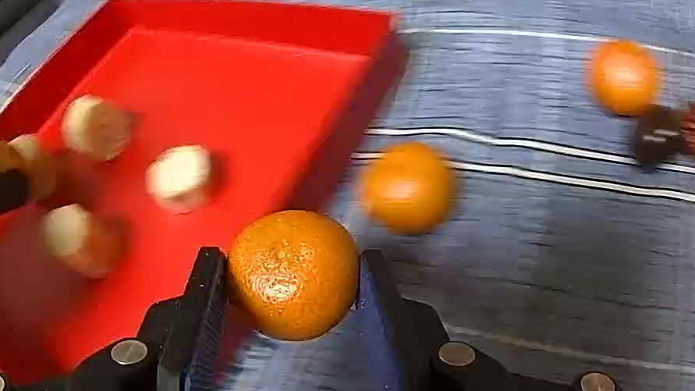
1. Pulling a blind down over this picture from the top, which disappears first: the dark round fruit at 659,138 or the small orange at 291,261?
the dark round fruit
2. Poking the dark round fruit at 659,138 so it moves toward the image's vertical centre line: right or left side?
right
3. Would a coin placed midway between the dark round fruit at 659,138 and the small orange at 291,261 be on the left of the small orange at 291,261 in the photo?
no
